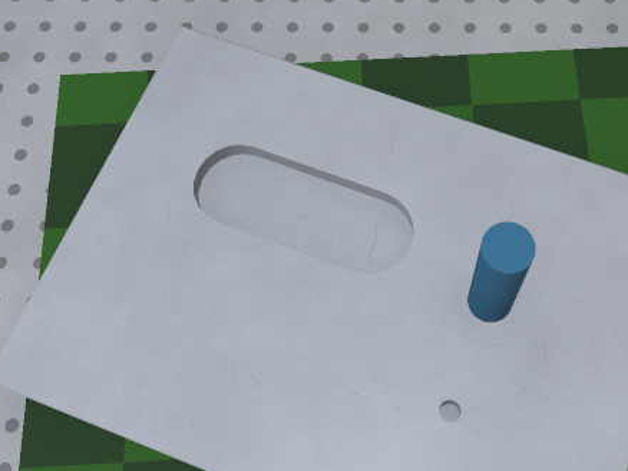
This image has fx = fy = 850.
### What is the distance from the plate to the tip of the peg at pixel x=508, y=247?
5.2 centimetres

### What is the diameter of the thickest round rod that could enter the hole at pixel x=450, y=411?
0.7 centimetres

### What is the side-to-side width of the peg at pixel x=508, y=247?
1.5 centimetres

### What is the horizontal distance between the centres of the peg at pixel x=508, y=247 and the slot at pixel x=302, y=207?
7.0 centimetres

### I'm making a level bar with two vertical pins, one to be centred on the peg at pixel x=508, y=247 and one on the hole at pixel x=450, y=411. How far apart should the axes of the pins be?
3.8 centimetres

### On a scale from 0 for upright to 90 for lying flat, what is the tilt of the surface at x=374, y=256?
90 deg

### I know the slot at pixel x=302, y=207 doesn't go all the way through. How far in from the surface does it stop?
0.8 centimetres

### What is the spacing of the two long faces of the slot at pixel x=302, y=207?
3.0 centimetres

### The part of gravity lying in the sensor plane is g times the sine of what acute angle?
21 deg

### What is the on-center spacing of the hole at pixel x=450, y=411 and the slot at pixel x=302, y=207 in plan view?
8.3 centimetres

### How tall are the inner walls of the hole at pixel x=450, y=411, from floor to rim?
0.8 centimetres

